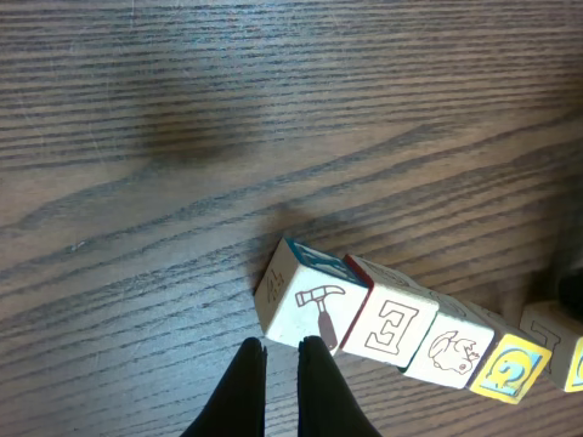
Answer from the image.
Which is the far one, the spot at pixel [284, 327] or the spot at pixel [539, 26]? the spot at pixel [539, 26]
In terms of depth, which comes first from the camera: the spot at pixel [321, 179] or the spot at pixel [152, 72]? the spot at pixel [152, 72]
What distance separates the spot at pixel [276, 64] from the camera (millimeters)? around 141 mm
